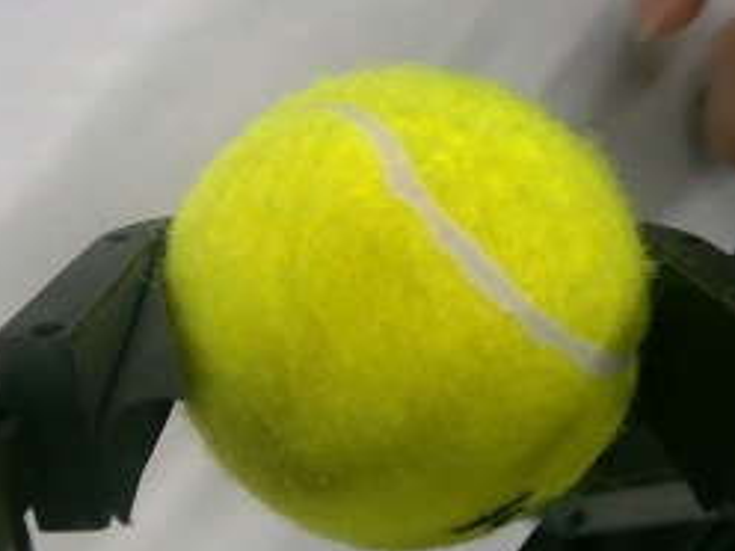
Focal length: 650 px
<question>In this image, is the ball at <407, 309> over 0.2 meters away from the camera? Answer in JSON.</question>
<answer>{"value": false}</answer>
